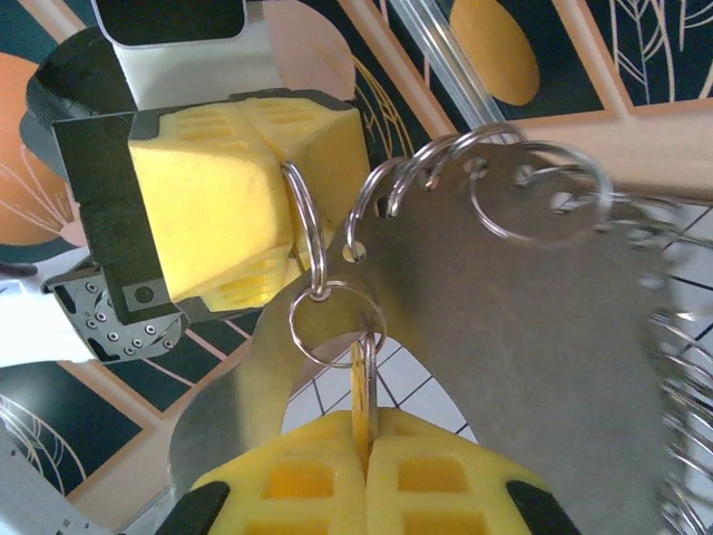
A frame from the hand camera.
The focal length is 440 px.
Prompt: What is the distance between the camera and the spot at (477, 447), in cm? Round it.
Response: about 7 centimetres

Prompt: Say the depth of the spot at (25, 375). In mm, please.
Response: about 685 millimetres

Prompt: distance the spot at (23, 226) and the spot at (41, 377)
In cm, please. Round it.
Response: about 24 centimetres

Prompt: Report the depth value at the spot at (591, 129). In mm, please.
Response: about 573 millimetres

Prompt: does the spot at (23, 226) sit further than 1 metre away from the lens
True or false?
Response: false

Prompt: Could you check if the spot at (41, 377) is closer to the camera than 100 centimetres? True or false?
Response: true

